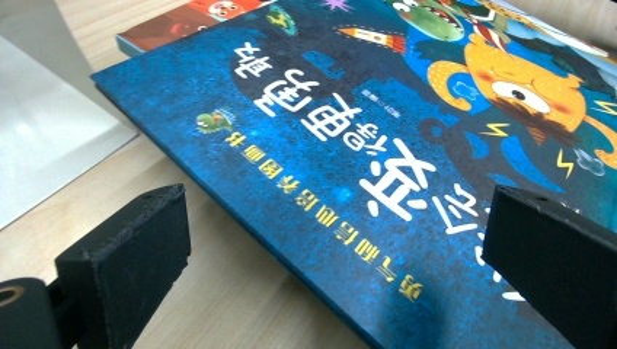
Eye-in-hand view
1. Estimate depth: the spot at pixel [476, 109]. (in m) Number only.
0.169
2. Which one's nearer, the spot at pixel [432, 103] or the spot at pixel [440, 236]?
spot at pixel [440, 236]
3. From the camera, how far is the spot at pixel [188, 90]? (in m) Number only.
0.131
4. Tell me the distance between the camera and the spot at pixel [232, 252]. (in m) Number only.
0.147
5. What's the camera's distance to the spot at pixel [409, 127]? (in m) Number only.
0.148
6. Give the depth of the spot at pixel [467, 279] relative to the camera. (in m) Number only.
0.100
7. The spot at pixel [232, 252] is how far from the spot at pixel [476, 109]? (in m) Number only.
0.147
